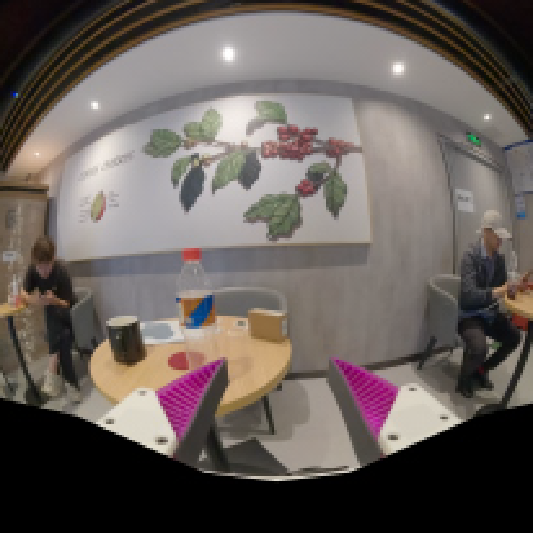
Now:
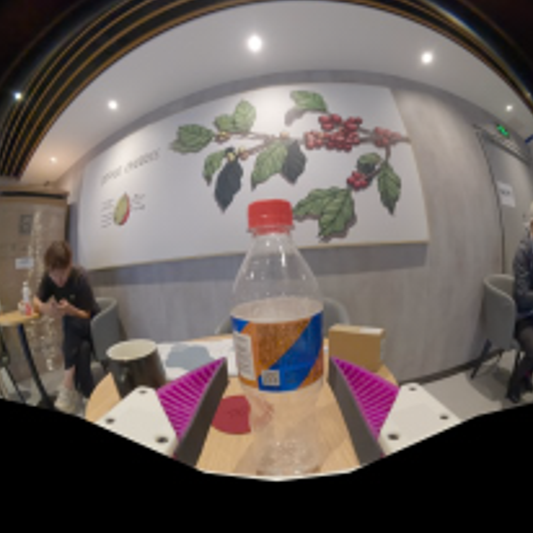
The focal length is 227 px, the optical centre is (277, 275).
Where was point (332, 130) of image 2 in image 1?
[288, 140]
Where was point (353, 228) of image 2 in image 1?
[298, 230]
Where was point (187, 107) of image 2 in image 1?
[161, 111]
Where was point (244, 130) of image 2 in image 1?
[209, 138]
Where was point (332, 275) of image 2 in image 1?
[279, 270]
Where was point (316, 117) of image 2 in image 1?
[275, 128]
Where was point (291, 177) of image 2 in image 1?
[246, 183]
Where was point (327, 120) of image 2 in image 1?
[284, 130]
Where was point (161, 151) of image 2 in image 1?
[135, 153]
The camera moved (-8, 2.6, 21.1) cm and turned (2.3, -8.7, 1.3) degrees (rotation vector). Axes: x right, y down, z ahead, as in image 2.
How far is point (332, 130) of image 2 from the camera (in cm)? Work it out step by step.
In image 1: (288, 140)
Lens distortion: too large to triangulate
Depth ≈ 119.2 cm
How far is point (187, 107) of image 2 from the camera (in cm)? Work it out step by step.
In image 1: (161, 111)
Lens distortion: too large to triangulate
Depth ≈ 130.6 cm
